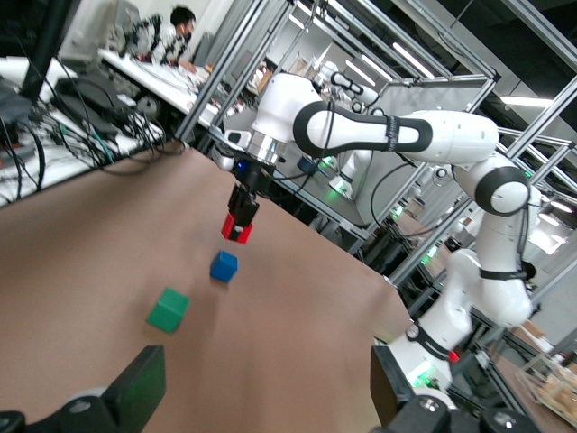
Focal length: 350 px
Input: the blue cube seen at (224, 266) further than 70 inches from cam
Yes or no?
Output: no
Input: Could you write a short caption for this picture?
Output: A white robot arm reaches over a brown tabletop toward small colored blocks in a busy lab.
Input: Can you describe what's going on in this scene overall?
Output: A white jointed robot arm with black and red parts at its tip hangs over a brown tabletop, where a blue block and a green block sit. Behind it are metal frames, more robotic equipment and bright ceiling lights. On the left, cables clutter a white desk, and a person is visible farther back.
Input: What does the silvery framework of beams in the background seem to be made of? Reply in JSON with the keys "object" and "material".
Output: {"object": "framework of beams", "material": "metal"}
